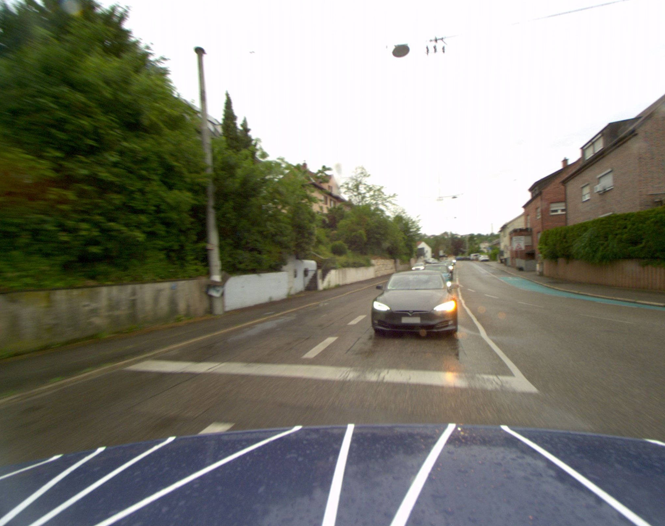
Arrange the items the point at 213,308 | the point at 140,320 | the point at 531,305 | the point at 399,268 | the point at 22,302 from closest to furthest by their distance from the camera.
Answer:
the point at 22,302, the point at 140,320, the point at 213,308, the point at 531,305, the point at 399,268

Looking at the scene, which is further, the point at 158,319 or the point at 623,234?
the point at 623,234

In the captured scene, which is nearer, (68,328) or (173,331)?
(68,328)

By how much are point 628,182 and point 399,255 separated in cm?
3179

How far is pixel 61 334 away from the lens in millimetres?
6865

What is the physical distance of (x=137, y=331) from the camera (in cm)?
848

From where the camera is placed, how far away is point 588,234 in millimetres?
16843

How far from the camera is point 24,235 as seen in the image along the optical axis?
7801mm

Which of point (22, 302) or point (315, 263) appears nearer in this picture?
point (22, 302)

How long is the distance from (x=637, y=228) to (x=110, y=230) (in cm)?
2152

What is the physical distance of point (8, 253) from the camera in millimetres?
6668

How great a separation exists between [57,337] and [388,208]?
126 ft

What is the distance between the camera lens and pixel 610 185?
1897 centimetres

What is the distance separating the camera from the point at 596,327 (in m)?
7.56

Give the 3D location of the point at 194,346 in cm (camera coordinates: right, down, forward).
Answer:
(-321, 196, 718)

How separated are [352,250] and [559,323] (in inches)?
1018

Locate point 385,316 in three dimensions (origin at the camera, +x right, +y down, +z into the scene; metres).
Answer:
(1.25, 1.25, 6.77)

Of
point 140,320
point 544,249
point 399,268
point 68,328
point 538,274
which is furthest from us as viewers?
point 399,268

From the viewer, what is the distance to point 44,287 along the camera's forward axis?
6.75 m

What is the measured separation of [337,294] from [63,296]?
44.9 feet

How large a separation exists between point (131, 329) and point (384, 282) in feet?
79.1

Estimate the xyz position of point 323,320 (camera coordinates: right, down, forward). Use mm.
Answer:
(-252, 1946, 10133)

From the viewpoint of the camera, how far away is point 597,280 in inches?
663
